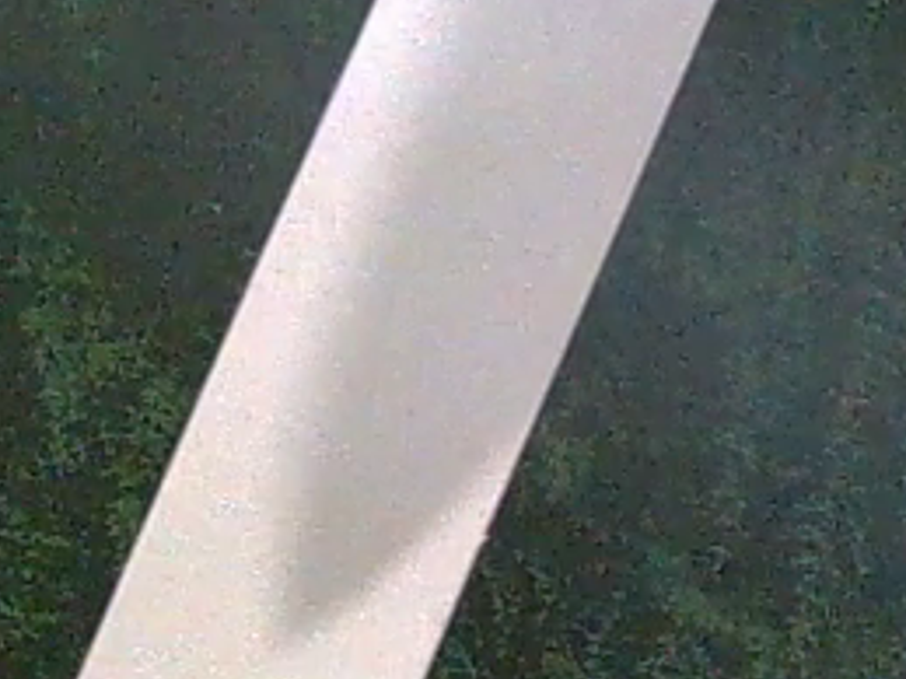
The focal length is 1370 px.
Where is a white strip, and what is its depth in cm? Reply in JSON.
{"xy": [267, 638], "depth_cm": 11.1}
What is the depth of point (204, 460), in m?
0.11
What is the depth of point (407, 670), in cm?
11.3
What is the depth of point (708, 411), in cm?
11.7
